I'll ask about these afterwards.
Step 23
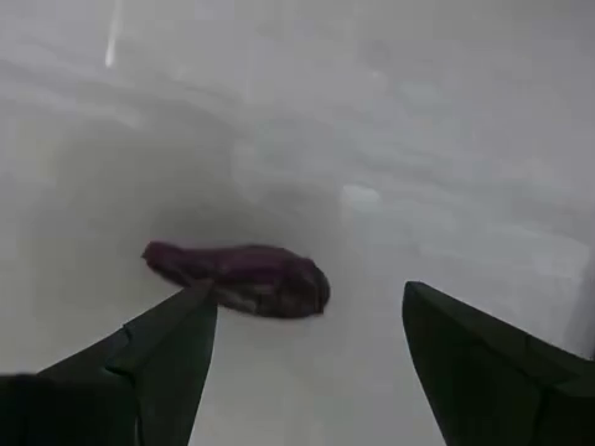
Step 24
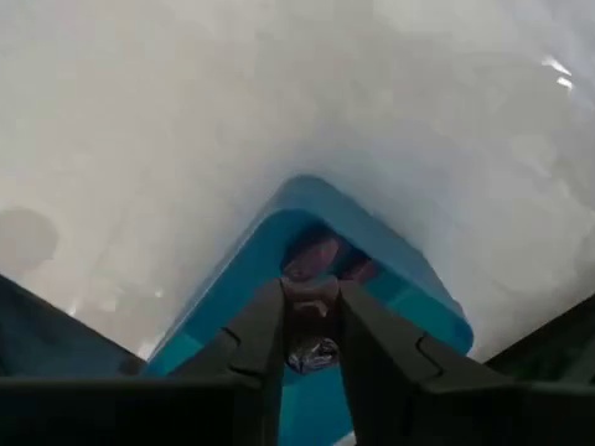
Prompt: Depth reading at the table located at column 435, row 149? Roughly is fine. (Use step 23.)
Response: 15 cm

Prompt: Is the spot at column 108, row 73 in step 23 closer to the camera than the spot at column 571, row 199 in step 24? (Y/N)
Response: Y

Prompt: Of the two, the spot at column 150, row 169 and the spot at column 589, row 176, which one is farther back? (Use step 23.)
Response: the spot at column 589, row 176

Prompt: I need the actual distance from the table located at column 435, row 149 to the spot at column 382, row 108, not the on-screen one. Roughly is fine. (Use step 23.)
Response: 3 cm

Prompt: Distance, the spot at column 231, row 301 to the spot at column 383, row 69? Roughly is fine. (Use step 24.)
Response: 18 cm

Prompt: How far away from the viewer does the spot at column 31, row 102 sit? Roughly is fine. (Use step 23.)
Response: 11 cm

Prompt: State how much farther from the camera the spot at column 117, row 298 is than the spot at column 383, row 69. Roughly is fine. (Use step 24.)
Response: 10 cm

